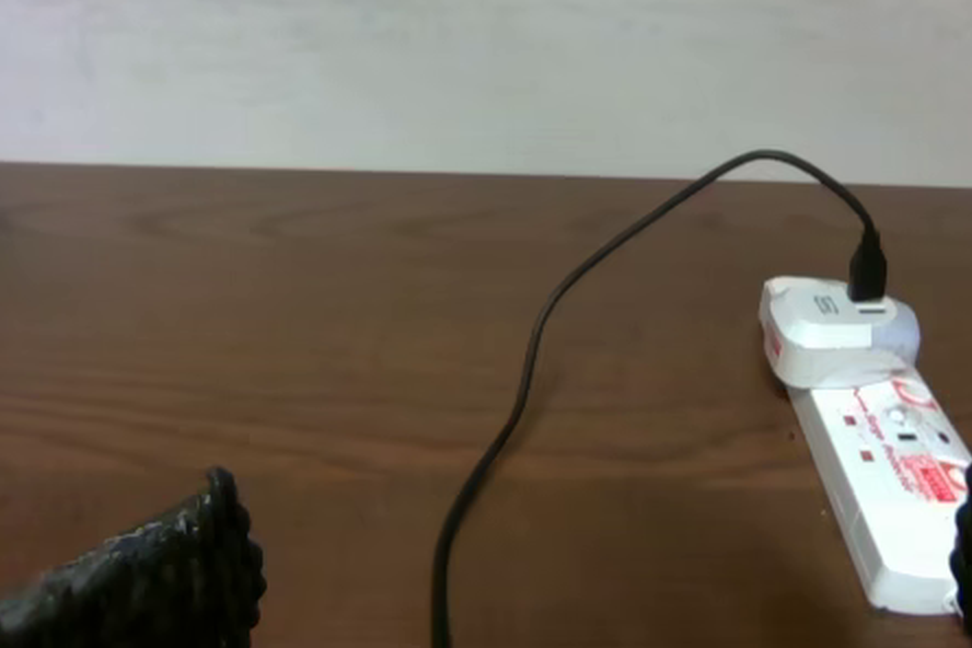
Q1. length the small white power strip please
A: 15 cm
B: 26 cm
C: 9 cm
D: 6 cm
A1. A

